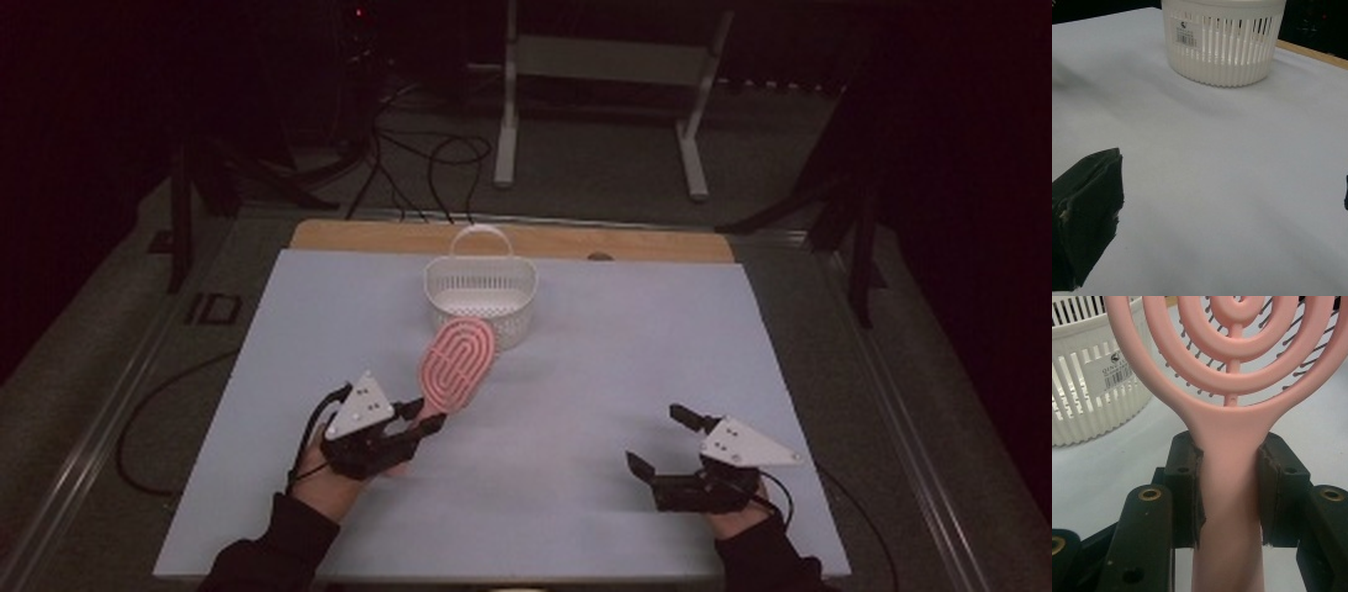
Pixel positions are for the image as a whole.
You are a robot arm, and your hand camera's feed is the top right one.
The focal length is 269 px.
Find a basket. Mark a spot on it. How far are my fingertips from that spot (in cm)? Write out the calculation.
Where the fingertips would meet: pixel (1228, 163), depth ≈ 11.2 cm
Basket: pixel (1224, 37), depth ≈ 29.5 cm
Ahead = object depth − fingertip depth = 29.5 − 11.2 = 18.3 cm
Right of the fingertips ≈ 1.0 cm
Down from the fingertips ≈ -12.8 cm
Total distance = √(ahead² + right² + down²) = √(18.3² + 1.0² + (-12.8)²) = 22.4 cm
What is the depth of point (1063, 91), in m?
0.32
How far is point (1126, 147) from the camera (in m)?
0.24
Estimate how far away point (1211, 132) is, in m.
0.26
